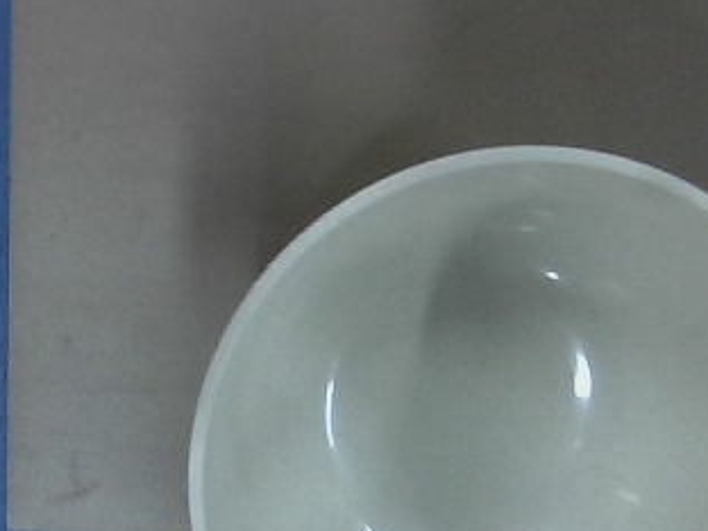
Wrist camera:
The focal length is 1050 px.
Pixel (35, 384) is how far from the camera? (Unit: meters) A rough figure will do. It's 0.29m away.
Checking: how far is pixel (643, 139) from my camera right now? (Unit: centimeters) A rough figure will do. Pixel (643, 139) sits about 30cm away.
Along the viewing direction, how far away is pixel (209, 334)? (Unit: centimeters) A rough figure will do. 30cm or so.
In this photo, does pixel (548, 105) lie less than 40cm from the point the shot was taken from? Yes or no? yes
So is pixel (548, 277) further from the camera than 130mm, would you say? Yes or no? yes
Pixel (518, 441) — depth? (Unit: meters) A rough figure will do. Looks like 0.31m.
